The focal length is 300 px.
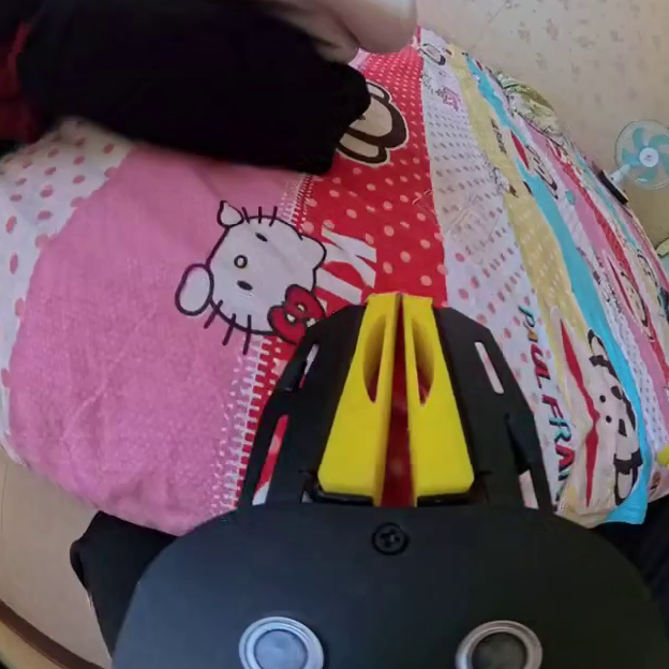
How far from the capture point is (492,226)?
27.1cm

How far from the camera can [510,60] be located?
892mm

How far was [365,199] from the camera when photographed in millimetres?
218

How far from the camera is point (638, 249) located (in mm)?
706

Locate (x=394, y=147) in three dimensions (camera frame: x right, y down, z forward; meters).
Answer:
(0.054, -0.191, 0.269)

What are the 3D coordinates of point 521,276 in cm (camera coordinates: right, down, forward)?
(17.8, -5.4, 24.8)

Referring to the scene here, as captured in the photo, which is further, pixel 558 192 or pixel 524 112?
pixel 524 112

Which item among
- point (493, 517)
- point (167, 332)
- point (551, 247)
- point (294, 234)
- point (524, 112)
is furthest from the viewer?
point (524, 112)

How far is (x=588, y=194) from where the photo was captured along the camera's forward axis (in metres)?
0.66

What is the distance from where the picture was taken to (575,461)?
0.17 metres

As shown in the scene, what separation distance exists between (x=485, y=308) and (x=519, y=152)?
1.749 feet

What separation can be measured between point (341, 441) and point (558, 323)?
277 mm

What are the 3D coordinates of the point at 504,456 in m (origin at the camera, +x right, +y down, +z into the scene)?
(0.039, 0.031, 0.063)

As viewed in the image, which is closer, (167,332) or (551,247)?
(167,332)

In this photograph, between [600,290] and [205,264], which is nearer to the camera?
[205,264]

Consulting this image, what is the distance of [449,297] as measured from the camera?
0.19m

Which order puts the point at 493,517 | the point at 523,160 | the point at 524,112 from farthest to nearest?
the point at 524,112 > the point at 523,160 > the point at 493,517

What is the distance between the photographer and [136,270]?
0.428 ft

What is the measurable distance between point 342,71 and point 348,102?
2.8cm

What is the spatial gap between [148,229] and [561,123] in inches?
74.32

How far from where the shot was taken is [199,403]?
0.408 feet

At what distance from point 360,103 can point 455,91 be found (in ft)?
1.68

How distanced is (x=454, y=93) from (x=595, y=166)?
4.642 feet
